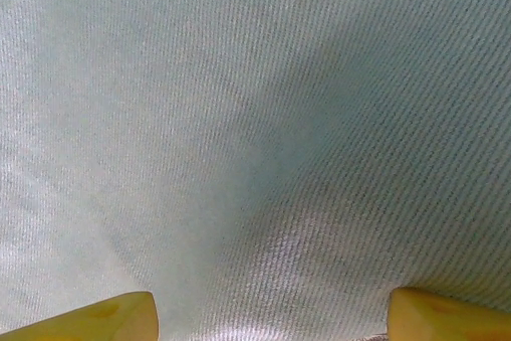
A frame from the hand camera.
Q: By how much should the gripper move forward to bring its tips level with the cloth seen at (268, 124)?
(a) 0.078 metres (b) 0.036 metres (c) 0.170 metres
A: b
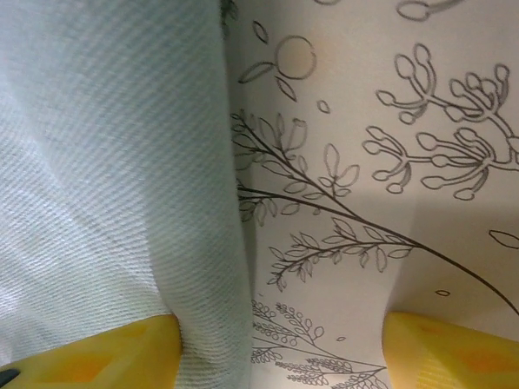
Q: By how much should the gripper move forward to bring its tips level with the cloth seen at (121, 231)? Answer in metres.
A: 0.006 metres.
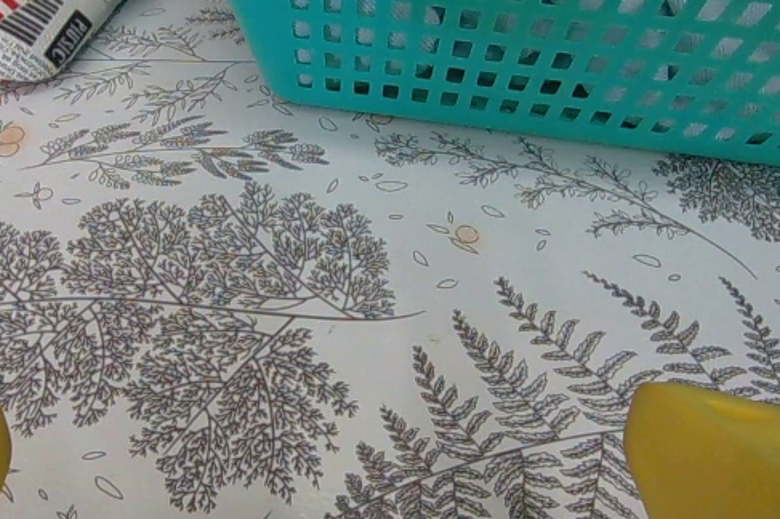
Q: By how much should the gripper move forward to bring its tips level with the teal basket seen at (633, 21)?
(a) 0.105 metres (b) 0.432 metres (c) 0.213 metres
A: a
